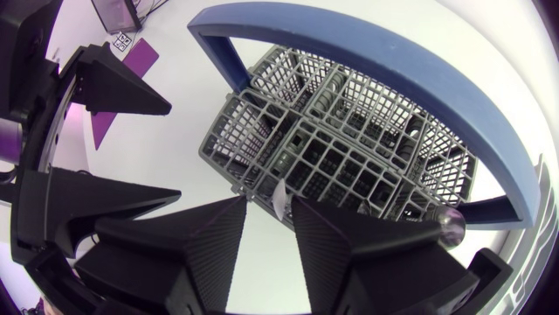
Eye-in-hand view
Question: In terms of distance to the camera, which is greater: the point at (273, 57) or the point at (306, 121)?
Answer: point at (273, 57)

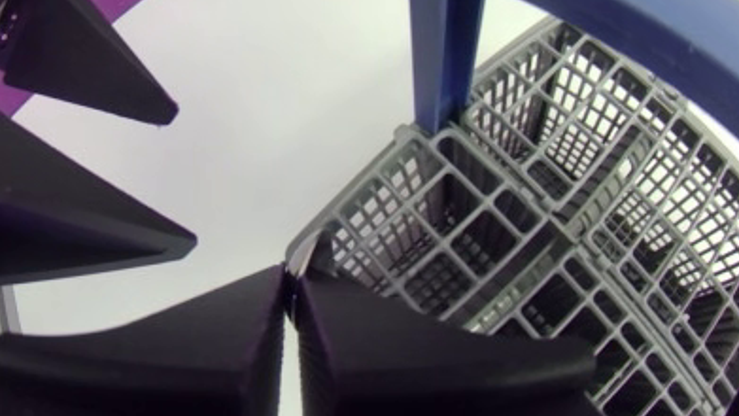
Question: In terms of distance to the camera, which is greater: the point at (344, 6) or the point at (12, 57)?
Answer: point at (344, 6)

